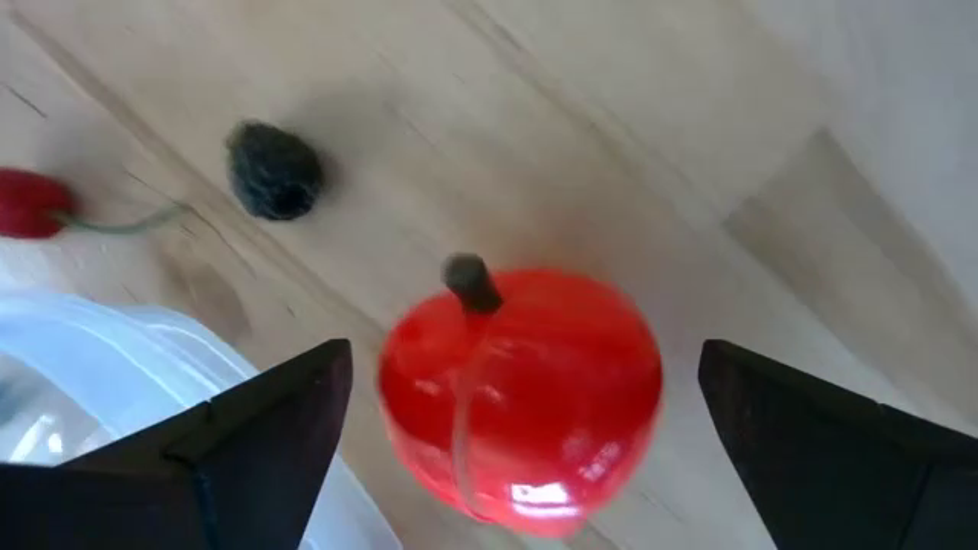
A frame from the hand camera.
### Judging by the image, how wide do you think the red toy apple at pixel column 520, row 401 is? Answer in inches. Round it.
2 inches

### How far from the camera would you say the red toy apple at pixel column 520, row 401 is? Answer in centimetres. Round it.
9 centimetres

